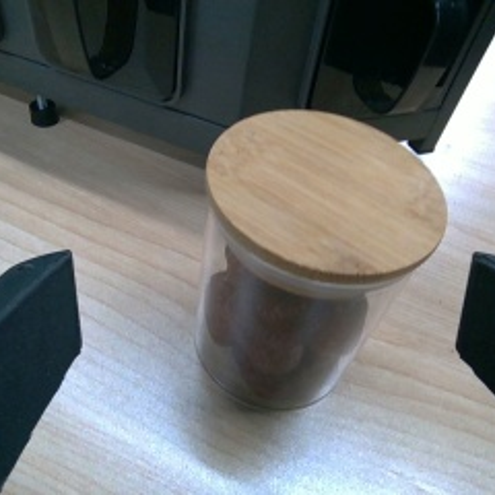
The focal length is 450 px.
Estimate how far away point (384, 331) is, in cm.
19.8
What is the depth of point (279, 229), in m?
0.11
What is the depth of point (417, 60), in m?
0.18
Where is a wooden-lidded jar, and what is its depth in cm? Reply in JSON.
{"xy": [326, 219], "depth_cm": 11.4}
